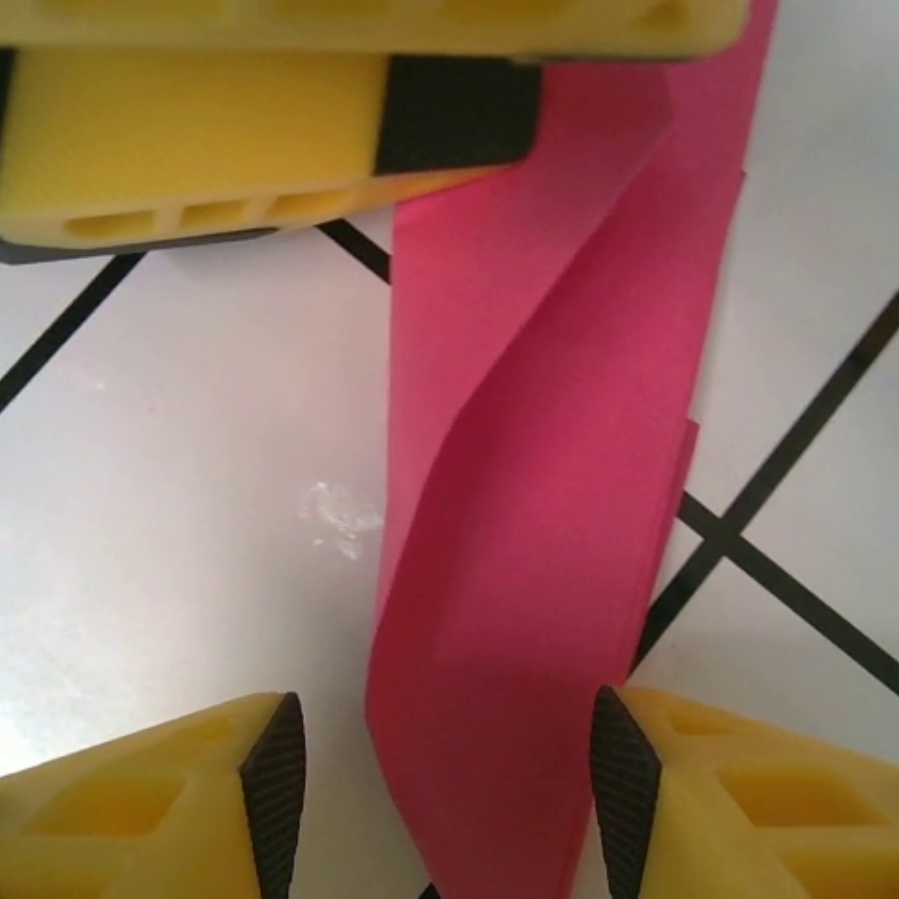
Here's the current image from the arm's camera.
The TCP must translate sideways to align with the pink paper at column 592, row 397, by 1 inch to the right.
